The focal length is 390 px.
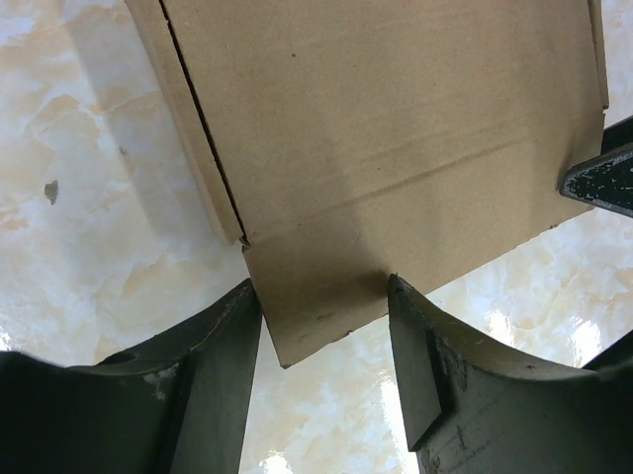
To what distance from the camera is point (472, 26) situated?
0.143 m

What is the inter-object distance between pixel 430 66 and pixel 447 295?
0.128 meters

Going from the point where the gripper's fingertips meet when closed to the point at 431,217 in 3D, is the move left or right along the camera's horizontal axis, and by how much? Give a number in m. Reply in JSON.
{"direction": "right", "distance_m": 0.041}

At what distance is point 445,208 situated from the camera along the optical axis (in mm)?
151

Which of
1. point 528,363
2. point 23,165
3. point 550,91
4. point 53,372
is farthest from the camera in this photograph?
point 550,91

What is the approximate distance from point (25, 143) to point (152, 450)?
13.0cm

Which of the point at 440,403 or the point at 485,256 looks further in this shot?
the point at 485,256

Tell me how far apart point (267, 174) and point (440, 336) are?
0.225 feet

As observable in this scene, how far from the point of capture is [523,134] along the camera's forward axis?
160 mm

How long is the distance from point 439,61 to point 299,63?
5.5cm

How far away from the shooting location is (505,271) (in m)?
0.233

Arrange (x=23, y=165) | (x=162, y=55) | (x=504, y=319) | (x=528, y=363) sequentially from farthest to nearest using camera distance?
(x=504, y=319), (x=23, y=165), (x=162, y=55), (x=528, y=363)

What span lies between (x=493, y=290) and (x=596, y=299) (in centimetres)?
9.9

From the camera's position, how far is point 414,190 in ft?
0.469

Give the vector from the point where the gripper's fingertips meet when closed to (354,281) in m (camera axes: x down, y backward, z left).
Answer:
(-0.003, 0.008, -0.011)

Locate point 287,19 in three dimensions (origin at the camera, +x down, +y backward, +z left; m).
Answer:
(-0.066, -0.116, 0.010)

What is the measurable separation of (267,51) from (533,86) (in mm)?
113

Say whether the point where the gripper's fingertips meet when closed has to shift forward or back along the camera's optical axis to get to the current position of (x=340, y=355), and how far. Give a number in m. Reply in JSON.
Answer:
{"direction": "forward", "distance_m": 0.047}

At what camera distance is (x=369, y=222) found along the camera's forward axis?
5.42 inches

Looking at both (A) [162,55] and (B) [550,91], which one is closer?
(A) [162,55]

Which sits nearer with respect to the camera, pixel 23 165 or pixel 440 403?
pixel 440 403

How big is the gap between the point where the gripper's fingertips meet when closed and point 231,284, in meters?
0.047

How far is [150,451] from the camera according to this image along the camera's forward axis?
0.204 ft

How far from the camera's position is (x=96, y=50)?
144 mm

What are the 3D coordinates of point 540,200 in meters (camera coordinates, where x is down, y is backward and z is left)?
(-0.017, -0.173, -0.099)

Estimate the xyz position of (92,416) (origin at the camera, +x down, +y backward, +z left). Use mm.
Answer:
(22, -48, 29)

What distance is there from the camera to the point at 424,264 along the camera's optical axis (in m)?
0.153
